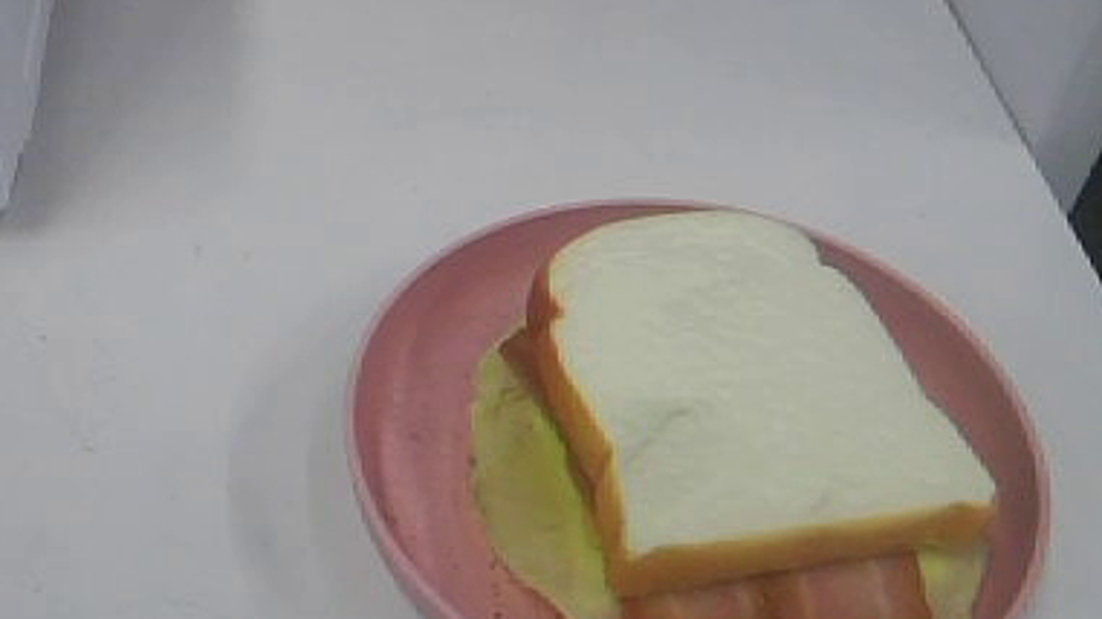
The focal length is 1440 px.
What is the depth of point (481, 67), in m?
0.602
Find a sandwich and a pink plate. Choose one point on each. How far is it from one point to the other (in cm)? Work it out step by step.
Sandwich: pixel (721, 472), depth ≈ 39.7 cm
Pink plate: pixel (412, 386), depth ≈ 47.1 cm
Offset across the image ≈ 8.7 cm
Depth offset = 47.1 - 39.7 = 7.4 cm
Distance = sqrt(offset across the image^2 + depth offset^2) = sqrt(8.7^2 + 7.4^2) = 11.4 cm
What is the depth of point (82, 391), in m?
0.480
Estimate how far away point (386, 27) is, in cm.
61.8
